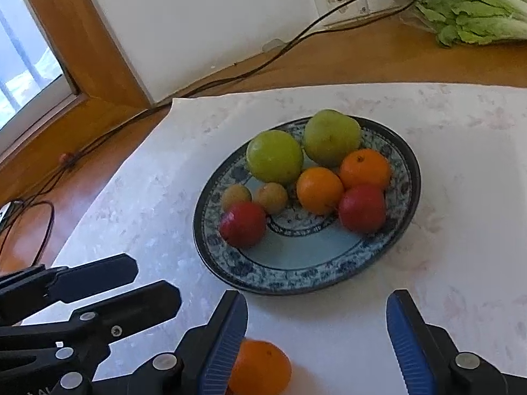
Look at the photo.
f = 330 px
[request] A crop window starts centred on the image; to bring it closer to the red fruit located at 361,206, should it slide right or left?
[reply] Right
[request] If every pixel's x were replaced by width minus x, which side would the red fruit located at 361,206 land on, right or left?
[reply] Left
